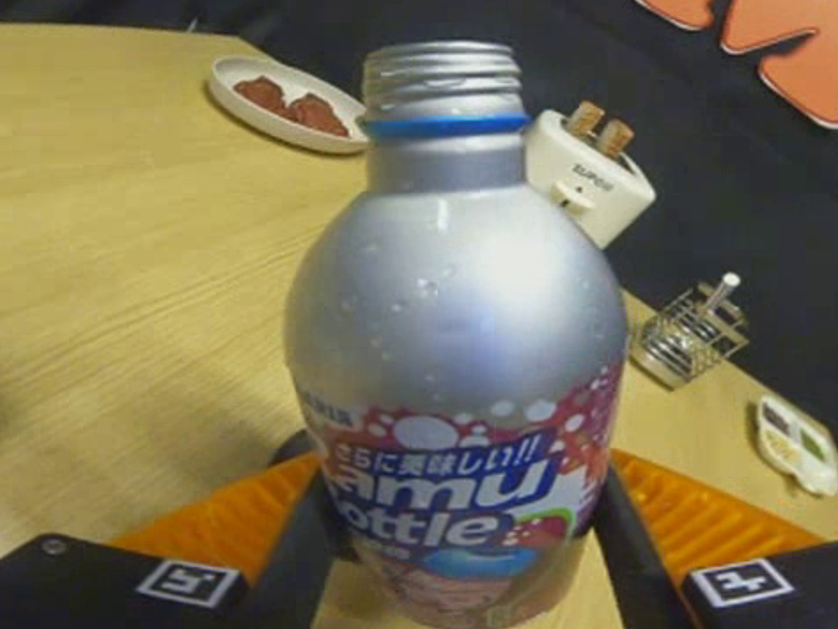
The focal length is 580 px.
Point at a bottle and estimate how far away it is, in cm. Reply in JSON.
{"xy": [452, 342], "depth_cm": 8.5}
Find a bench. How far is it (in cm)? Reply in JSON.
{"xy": [84, 183], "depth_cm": 32.0}
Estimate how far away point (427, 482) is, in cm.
9.3
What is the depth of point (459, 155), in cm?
9.3
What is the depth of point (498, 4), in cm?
68.9
